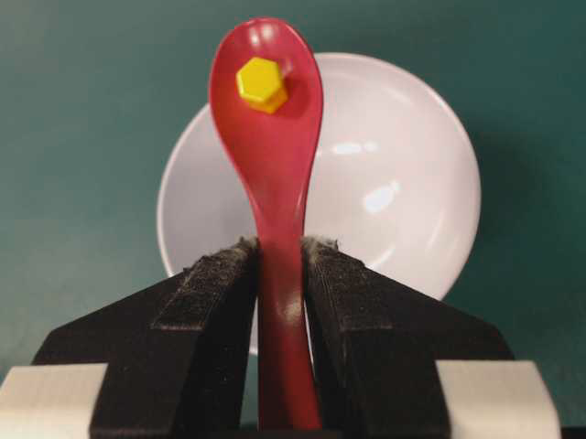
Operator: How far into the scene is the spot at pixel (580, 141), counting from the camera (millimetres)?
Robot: About 327 millimetres from the camera.
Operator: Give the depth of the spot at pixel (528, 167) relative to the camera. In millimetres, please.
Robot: The spot at pixel (528, 167) sits about 330 millimetres away.
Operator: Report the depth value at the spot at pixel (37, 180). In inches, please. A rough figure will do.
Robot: Somewhere near 16 inches.
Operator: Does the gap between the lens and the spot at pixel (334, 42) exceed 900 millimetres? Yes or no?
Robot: No.
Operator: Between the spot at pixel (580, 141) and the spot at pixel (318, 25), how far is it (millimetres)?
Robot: They're about 173 millimetres apart.
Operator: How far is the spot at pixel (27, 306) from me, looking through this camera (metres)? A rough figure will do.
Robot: Close to 0.37 metres.
